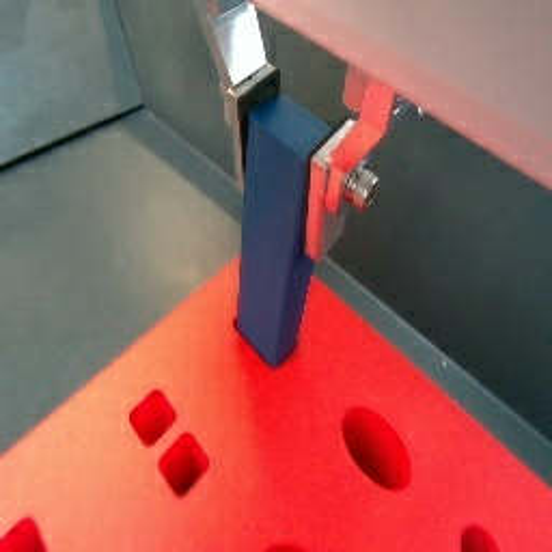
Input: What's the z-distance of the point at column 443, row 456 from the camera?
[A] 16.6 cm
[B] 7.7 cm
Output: [A]
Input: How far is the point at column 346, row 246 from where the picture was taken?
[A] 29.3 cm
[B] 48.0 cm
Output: [A]
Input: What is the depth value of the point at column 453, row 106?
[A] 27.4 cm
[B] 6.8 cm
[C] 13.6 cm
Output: [B]
